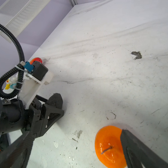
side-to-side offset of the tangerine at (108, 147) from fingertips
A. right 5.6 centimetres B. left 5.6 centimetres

A

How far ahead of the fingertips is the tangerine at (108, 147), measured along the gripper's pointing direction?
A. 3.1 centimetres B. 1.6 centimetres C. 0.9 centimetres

A

